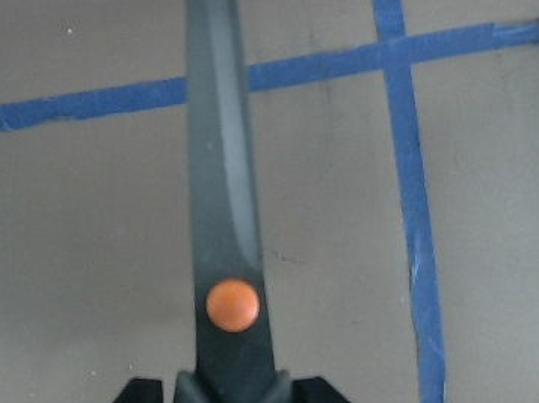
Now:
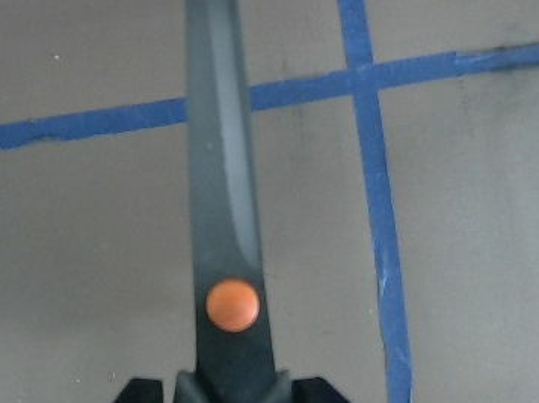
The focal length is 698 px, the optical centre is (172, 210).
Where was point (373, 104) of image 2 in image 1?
[406, 80]
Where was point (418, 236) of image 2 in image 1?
[453, 219]
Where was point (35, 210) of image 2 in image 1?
[47, 194]
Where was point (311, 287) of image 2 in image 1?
[339, 274]
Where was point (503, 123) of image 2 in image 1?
out of view
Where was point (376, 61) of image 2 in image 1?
[409, 33]
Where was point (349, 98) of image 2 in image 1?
[380, 73]
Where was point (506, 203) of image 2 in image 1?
out of view
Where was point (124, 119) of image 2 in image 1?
[141, 97]
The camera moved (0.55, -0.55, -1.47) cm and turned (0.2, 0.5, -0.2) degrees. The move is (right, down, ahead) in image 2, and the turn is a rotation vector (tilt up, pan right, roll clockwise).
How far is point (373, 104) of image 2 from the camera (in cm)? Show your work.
Same point in image 1: (406, 80)
Lens distortion: small
Without the rotation = (406, 80) rotated by (-0.2, -0.5, 0.2) degrees = (400, 84)
Disparity in x = 400 - 373 = 27 px
Pixels from centre = 400 - 172 = 228 px
Depth = (focal length * move right - pixels from centre * move ahead) / disparity = (698 * 0.55 - 228 * (-1.47)) / 27 = (383.9 - (-335.16)) / 27 = 719.06 / 27 = 26.6 cm
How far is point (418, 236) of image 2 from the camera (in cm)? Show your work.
Same point in image 1: (453, 219)
Lens distortion: small
Without the rotation = (453, 219) rotated by (-0.2, -0.5, 0.2) degrees = (446, 222)
Disparity in x = 446 - 418 = 28 px
Pixels from centre = 446 - 172 = 274 px
Depth = (focal length * move right - pixels from centre * move ahead) / disparity = (698 * 0.55 - 274 * (-1.47)) / 28 = (383.9 - (-402.78)) / 28 = 786.68 / 28 = 28.1 cm
